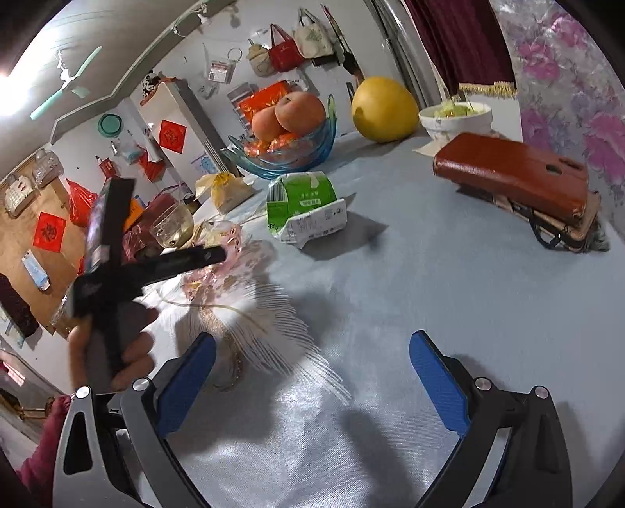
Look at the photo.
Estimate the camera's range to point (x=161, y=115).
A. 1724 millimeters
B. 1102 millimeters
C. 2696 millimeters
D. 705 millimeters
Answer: A
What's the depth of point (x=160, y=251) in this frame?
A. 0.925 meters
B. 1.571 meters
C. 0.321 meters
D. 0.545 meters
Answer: B
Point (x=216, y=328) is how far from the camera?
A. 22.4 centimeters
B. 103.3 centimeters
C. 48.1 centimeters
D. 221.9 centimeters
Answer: A
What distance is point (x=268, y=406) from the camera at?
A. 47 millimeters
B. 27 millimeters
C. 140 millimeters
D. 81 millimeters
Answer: C
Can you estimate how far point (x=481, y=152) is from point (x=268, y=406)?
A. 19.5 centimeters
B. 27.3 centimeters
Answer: B
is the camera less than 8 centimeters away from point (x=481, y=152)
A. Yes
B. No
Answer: B
